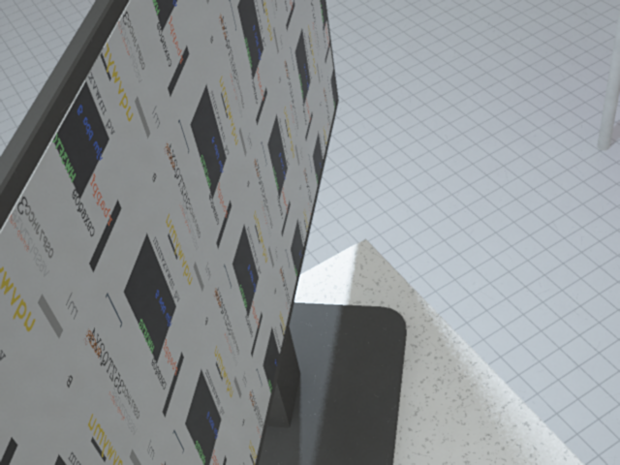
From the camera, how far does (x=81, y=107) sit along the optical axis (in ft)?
0.994

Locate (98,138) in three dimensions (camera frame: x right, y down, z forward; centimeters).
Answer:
(-8.1, -3.6, 31.7)

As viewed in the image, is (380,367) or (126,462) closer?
(126,462)

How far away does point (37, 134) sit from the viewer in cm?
27.4

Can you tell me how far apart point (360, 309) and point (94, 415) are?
482 mm

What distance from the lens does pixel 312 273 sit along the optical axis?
83.6 centimetres

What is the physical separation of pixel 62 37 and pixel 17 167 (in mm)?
2440

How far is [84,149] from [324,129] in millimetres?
469

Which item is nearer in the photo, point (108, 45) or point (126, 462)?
point (108, 45)

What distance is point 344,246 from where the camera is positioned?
5.886ft

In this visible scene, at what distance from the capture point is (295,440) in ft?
2.292

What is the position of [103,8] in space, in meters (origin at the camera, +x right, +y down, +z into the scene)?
(-0.081, -0.088, 0.322)

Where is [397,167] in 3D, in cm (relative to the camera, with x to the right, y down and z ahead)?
(20.7, -15.5, 194.5)

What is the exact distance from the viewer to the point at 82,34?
31.1 cm

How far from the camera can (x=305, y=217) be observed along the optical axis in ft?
2.278

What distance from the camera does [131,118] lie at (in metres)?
0.346

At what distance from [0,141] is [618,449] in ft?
5.564

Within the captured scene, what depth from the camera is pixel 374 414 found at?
706 millimetres

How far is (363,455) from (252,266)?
232 millimetres

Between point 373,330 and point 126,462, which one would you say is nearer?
point 126,462

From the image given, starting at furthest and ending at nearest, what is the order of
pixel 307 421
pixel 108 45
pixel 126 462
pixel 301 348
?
pixel 301 348 > pixel 307 421 > pixel 126 462 > pixel 108 45

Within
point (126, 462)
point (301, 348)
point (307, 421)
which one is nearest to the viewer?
point (126, 462)

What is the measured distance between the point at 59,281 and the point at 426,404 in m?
0.485
